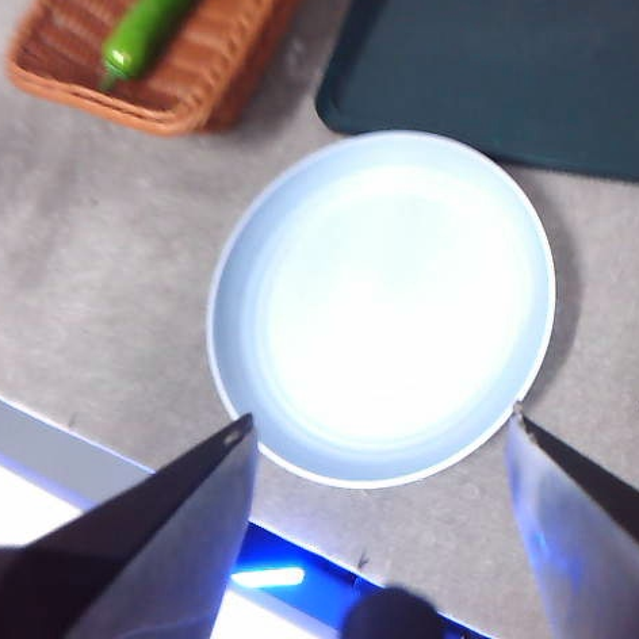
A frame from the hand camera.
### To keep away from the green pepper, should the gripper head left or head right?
right

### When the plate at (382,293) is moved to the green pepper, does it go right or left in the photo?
left

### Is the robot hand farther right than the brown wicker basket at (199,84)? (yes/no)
Yes.

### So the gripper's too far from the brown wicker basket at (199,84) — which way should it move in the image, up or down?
up

